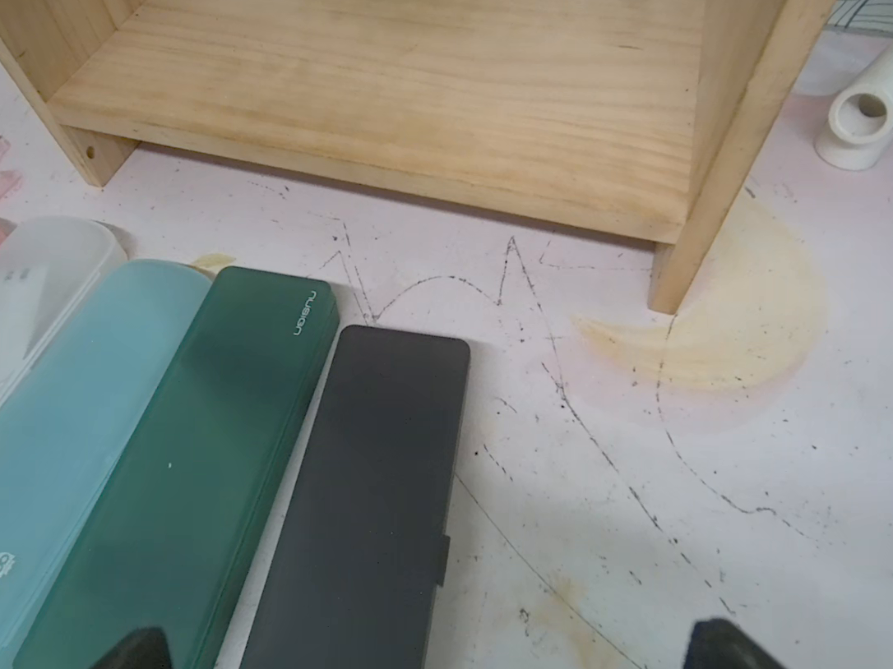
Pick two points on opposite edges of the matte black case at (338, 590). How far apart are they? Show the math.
Real size: about 6.8 cm
Endpoints: (267, 578), (433, 608)
Size in the image = sqrt((433 - 267)^2 + (608 - 578)^2) = 169 px
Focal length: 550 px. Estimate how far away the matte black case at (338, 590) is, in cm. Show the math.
Distance = focal length * real size / size in the image = 550 * 6.8 / 169 = 22.1 cm
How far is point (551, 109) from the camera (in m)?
0.304
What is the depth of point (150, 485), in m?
0.249
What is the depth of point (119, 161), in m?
0.401
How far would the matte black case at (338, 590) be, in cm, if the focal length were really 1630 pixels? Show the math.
Distance = focal length * real size / size in the image = 1630 * 6.8 / 169 = 65.6 cm
